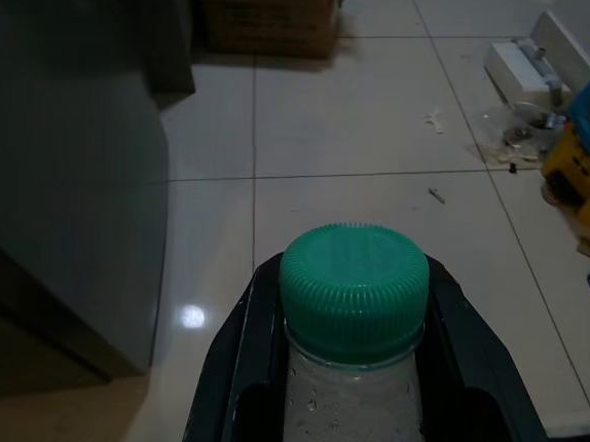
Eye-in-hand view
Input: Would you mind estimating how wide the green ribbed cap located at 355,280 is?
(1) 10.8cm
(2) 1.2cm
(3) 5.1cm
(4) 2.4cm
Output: 4
